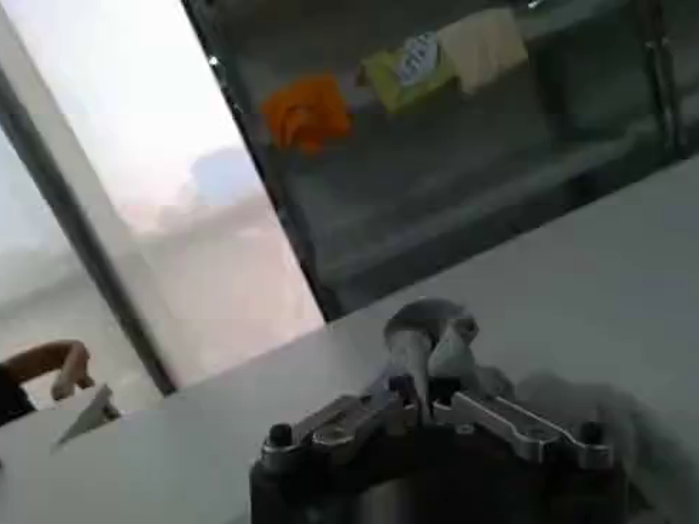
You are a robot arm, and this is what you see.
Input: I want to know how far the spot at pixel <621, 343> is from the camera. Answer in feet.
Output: Roughly 1.1 feet.
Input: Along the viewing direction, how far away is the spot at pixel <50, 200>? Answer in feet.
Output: Roughly 5.4 feet.
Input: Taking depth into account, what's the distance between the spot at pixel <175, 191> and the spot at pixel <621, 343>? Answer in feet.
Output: Roughly 5.2 feet.
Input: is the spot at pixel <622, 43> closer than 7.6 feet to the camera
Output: Yes.
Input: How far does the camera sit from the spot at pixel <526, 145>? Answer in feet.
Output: Roughly 5.0 feet.
